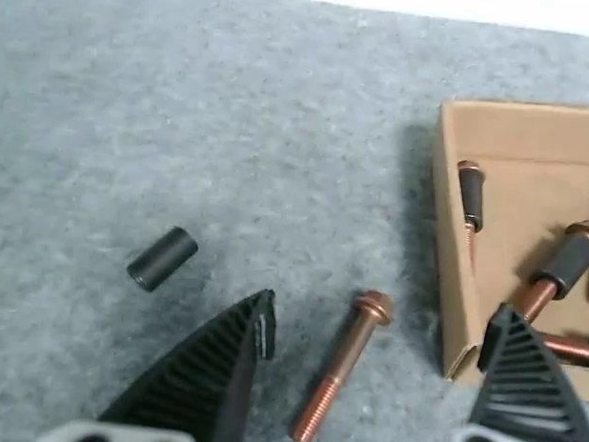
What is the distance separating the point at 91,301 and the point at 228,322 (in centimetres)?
14.3

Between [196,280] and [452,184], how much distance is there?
0.454ft

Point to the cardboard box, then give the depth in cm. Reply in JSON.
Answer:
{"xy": [450, 229], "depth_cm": 19.9}

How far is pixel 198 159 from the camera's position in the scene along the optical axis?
0.284m

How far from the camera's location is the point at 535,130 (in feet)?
0.828

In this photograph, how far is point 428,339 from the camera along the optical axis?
20.1cm

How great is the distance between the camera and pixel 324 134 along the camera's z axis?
11.63 inches

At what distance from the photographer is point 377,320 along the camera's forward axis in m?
0.199

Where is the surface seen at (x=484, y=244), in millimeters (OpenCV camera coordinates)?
(103, 13, 232)

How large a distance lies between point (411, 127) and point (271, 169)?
0.103 metres

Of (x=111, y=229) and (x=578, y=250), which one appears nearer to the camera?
(x=578, y=250)

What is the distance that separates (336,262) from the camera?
22.9cm

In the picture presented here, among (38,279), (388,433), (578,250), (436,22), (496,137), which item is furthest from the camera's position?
(436,22)

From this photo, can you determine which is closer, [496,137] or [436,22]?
[496,137]

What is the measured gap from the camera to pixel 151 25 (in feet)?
1.313

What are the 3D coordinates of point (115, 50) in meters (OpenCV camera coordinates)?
(-0.153, -0.146, 0.375)

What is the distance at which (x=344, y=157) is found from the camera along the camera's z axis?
28.1 centimetres

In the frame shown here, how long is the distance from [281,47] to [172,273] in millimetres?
231
